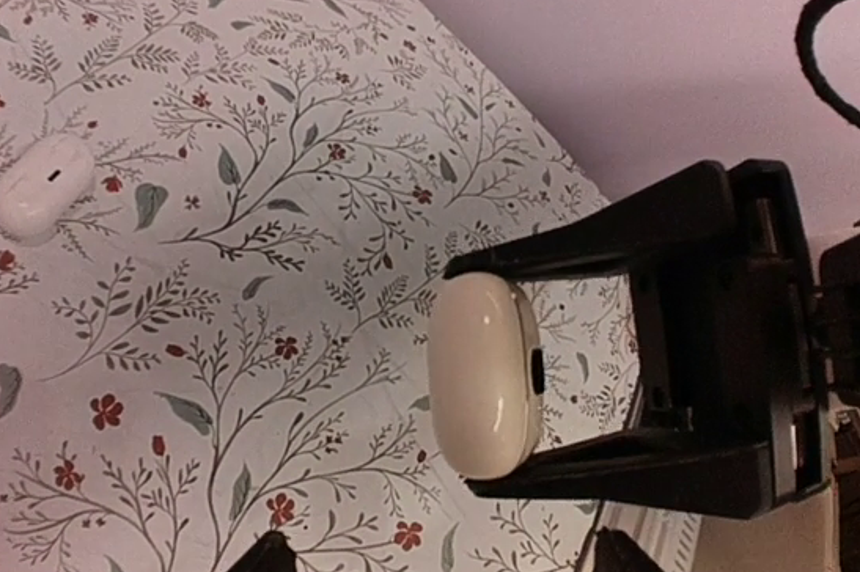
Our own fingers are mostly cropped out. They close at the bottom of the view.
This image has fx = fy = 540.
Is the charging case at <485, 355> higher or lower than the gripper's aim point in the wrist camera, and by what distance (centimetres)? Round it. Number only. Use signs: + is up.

+2

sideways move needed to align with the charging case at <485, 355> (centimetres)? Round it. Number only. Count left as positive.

-1

